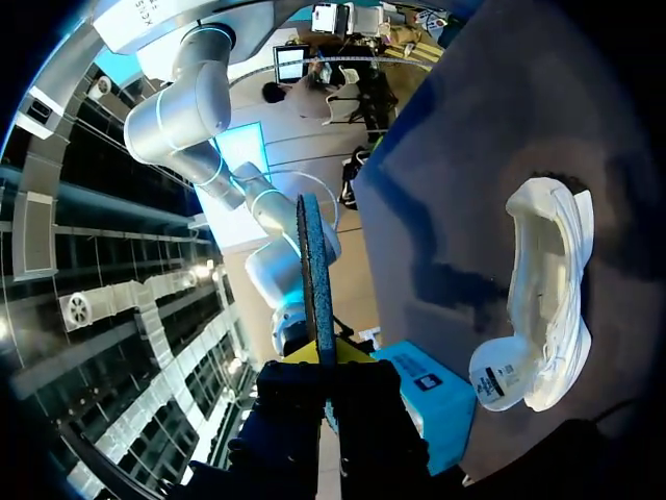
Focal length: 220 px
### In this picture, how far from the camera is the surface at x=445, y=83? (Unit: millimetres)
261 millimetres

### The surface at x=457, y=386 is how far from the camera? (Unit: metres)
0.360 metres

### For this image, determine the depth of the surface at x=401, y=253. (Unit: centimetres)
63.9 centimetres

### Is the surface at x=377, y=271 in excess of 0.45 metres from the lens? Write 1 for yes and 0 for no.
1

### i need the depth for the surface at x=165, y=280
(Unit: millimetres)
4174 millimetres

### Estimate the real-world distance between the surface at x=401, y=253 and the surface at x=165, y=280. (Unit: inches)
216.3 inches

